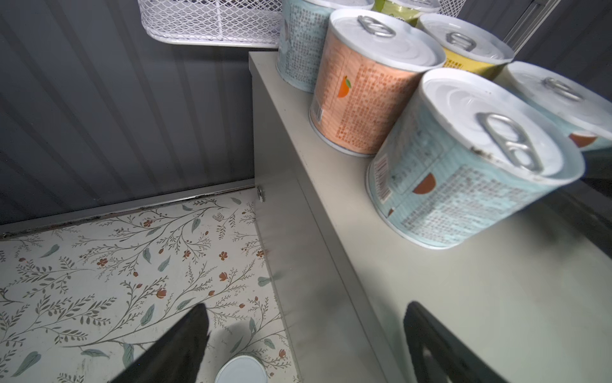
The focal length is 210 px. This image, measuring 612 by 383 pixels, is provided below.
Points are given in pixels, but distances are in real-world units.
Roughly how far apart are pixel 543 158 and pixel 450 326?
8.2cm

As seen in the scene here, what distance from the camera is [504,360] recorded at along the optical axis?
101 mm

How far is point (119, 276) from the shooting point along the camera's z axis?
1.288ft

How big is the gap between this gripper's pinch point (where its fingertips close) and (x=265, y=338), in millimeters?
352

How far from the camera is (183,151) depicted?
0.454m

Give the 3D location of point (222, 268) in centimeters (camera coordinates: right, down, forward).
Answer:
(-16.9, 14.5, 43.1)

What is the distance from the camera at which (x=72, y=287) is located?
371mm

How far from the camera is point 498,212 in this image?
0.097m

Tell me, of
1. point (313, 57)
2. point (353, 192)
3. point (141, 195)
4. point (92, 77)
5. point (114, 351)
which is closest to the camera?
point (353, 192)

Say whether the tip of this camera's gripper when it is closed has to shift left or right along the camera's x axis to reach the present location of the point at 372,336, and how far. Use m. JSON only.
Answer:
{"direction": "right", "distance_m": 0.034}

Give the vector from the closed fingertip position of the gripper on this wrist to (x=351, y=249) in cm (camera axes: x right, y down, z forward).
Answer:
(2.5, -2.1, 2.3)

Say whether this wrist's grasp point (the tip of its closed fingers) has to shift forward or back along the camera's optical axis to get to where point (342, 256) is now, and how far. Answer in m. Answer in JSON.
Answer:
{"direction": "forward", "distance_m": 0.026}

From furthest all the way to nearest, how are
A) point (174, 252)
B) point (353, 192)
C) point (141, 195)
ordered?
point (141, 195)
point (174, 252)
point (353, 192)

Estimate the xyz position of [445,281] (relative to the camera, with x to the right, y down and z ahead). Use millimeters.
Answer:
(76, 46, 117)

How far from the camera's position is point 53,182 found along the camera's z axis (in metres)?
0.398

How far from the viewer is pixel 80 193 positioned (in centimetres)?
43.6

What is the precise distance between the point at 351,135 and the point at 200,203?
45.4 centimetres

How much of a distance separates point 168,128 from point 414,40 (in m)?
0.420

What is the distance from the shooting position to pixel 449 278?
0.119 m

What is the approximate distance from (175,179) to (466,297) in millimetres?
557

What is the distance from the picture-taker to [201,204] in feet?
1.644

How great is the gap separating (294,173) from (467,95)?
11.4 cm

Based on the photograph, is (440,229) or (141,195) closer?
(440,229)

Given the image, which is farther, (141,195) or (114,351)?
(141,195)

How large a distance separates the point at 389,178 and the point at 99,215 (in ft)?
1.918

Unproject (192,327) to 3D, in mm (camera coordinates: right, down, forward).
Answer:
(-43, 48, 81)

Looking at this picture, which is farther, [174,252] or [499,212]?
[174,252]
